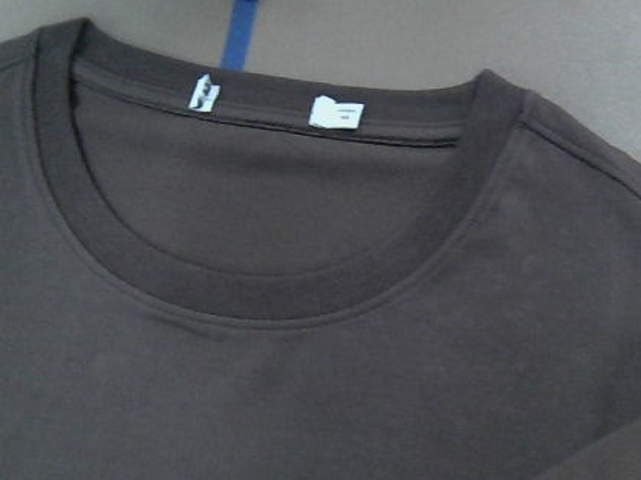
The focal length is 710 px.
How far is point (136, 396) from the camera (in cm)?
25.7
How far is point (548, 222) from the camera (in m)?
0.26
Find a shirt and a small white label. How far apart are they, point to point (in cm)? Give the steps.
Shirt: pixel (422, 385), depth ≈ 24.7 cm
Small white label: pixel (328, 115), depth ≈ 27.1 cm
Offset in the image plane ≈ 10.7 cm
Depth offset = 27.1 − 24.7 = 2.4 cm
Distance = √(offset in the image plane² + depth offset²) = √(10.7² + 2.4²) = 11.0 cm
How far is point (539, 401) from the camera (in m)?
0.24
